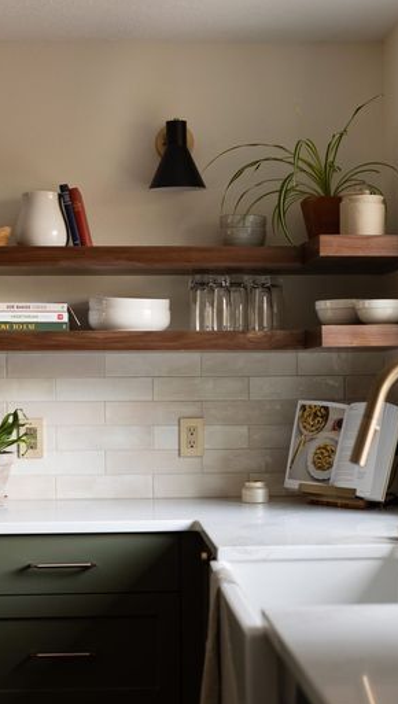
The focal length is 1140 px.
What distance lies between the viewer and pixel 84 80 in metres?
3.73

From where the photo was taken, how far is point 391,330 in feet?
10.7

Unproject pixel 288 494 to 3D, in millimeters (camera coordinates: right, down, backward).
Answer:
(292, 464, -3709)

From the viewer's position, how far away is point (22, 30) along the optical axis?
11.8 feet

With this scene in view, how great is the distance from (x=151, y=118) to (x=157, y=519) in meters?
1.36

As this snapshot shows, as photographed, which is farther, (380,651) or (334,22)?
(334,22)

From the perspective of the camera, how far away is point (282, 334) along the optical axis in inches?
135

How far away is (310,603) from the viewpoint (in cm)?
254

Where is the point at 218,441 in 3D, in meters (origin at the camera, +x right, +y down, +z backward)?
(0.06, 0.29, -3.71)

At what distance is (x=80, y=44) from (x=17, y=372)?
1.09m

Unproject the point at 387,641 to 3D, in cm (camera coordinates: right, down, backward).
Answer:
(26, 40, -156)

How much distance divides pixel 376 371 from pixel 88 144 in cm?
120

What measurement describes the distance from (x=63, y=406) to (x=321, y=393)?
0.84 m

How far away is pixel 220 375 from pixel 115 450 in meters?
0.42

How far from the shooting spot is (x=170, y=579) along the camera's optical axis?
314cm

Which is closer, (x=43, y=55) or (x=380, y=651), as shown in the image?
(x=380, y=651)

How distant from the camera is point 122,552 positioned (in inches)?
123

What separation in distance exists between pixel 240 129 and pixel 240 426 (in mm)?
972

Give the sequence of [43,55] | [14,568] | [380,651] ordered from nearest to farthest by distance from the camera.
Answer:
[380,651]
[14,568]
[43,55]

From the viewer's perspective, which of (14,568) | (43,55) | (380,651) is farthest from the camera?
(43,55)

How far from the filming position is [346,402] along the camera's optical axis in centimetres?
373

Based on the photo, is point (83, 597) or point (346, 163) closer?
point (83, 597)

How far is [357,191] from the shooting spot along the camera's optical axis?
11.3 feet
